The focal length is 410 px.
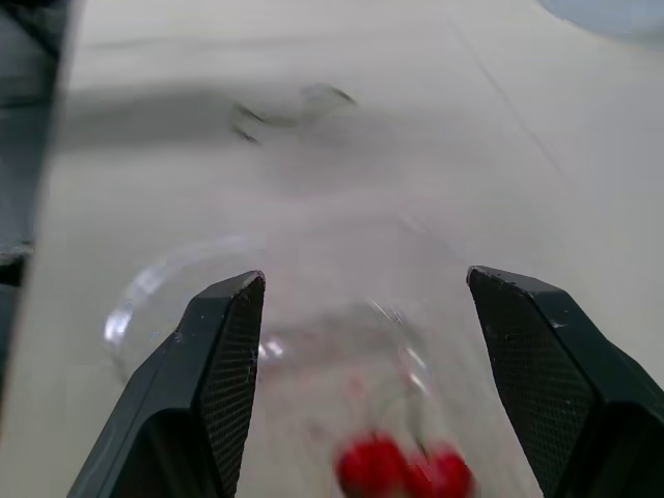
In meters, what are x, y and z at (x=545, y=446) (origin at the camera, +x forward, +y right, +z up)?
(0.069, 0.036, -0.034)

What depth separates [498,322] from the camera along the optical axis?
0.088 m

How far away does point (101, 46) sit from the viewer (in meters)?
0.393

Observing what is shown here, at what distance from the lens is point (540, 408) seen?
0.070 metres

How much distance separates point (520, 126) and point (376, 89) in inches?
5.03

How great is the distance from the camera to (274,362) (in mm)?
225

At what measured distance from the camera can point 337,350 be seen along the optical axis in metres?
0.230

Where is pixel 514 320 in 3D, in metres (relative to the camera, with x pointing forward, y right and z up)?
(0.080, 0.036, -0.014)

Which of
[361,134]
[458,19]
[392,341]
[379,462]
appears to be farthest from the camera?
[458,19]

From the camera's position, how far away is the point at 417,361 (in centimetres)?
22.6

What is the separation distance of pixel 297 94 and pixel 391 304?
0.211 m

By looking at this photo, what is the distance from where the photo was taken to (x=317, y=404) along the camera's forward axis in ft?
0.700

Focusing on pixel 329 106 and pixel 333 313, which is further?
pixel 329 106

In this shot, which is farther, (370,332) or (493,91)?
(493,91)

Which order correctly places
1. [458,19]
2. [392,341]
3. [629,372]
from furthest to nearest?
1. [458,19]
2. [392,341]
3. [629,372]

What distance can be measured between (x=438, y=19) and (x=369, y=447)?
0.429m

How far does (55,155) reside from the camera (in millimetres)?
312

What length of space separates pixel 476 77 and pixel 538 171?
0.124 m

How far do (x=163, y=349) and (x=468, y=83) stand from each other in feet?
1.253

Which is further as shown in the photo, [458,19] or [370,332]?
[458,19]

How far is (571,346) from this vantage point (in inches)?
2.51

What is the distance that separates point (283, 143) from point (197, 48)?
163 mm

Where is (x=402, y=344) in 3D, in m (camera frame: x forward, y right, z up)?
(0.231, 0.040, -0.054)
